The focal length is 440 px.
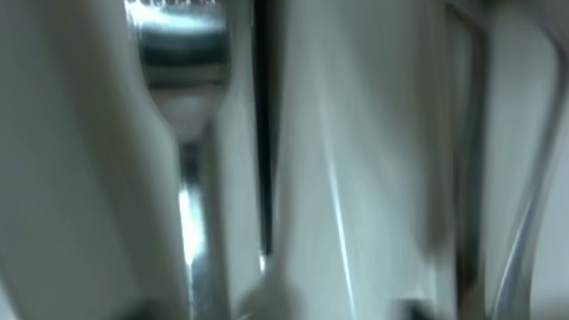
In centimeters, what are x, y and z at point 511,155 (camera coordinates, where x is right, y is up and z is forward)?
(7.9, 0.1, 15.3)

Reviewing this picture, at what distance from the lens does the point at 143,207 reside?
139 mm

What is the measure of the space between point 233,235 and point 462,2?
0.334 ft

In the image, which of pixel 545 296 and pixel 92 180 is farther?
pixel 545 296

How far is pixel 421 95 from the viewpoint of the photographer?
141mm

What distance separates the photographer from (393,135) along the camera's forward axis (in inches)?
5.66

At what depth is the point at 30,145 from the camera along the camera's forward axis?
0.126m

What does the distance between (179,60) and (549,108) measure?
4.79 inches

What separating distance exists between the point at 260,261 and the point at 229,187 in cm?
3.0

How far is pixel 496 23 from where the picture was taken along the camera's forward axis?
0.136 m

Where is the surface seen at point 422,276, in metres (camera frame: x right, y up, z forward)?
(0.051, -0.043, 0.164)

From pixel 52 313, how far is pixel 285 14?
0.405 feet

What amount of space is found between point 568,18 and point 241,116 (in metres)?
0.104

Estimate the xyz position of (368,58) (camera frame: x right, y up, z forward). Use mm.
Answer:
(25, 31, 133)

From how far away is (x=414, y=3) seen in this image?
0.425 feet

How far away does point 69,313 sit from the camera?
0.145 meters

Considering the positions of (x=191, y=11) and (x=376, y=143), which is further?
(x=376, y=143)

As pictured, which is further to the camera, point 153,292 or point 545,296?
point 545,296

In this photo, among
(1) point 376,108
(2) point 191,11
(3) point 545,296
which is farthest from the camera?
(3) point 545,296

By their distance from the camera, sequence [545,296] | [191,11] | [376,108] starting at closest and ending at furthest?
1. [191,11]
2. [376,108]
3. [545,296]

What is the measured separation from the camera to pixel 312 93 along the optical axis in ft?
0.438

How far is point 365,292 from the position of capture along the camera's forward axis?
16.1 centimetres

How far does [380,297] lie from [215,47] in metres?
0.107
